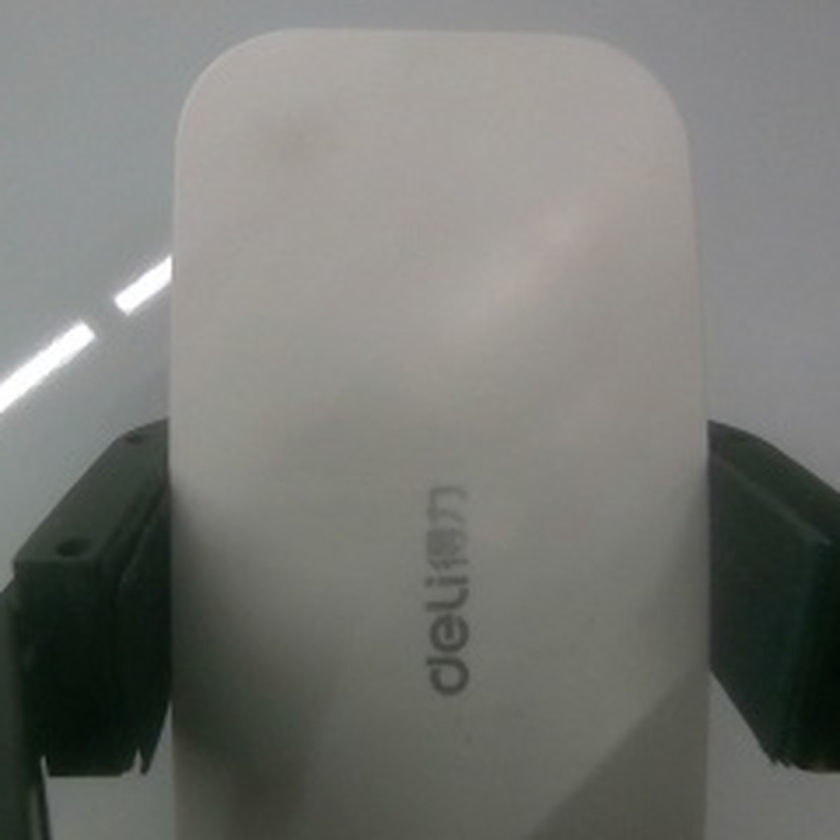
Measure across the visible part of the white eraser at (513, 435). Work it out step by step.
Real span ≈ 6.2 cm
Edge pixels: (173, 439), (705, 433)
Apparent span = sqrt((705 - 173)^2 + (439 - 433)^2) = 532 px
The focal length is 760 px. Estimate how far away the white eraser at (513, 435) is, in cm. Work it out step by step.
Distance from the camera = focal length * real span / apparent span = 760 * 6.2 / 532 = 8.9 cm
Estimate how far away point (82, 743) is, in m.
0.073
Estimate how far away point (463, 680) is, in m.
0.086
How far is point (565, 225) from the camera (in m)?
0.089
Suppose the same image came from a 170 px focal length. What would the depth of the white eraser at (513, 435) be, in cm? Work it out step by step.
Distance from the camera = focal length * real span / apparent span = 170 * 6.2 / 532 = 2.0 cm
